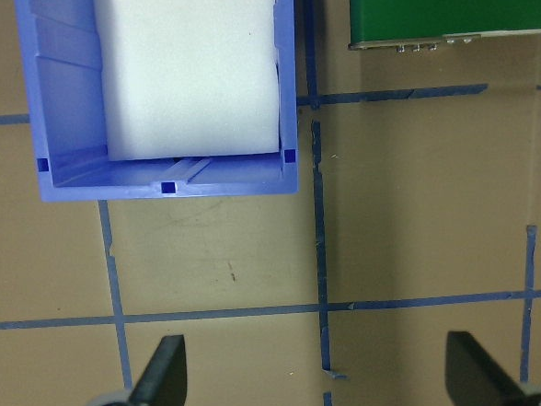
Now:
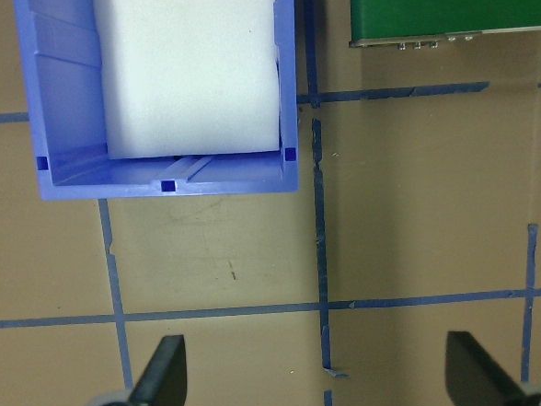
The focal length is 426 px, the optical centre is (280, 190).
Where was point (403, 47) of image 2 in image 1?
[402, 49]
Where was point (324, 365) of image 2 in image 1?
[323, 367]
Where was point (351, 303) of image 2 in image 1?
[351, 304]
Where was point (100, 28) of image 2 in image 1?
[101, 30]
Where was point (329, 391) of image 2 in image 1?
[329, 393]
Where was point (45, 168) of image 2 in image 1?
[46, 169]
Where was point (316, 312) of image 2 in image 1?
[316, 314]
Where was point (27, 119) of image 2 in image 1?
[27, 120]
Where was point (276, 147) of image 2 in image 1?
[276, 149]
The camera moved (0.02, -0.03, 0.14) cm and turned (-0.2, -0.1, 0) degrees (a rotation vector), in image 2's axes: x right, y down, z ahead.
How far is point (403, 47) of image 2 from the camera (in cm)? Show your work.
Match in image 1: (402, 49)
Lens distortion: small
Without the rotation = (402, 49) rotated by (0.2, 0.1, 0) degrees = (403, 47)
Shift in x = 403 - 403 = 0 px, too small to triangulate
Estimated depth ≈ 41.0 cm
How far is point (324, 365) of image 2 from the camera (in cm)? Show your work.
Match in image 1: (323, 367)
Lens distortion: small
Without the rotation = (323, 367) rotated by (0.2, 0.1, 0) degrees = (324, 365)
Shift in x = 324 - 324 = 0 px, too small to triangulate
Estimated depth ≈ 50.4 cm
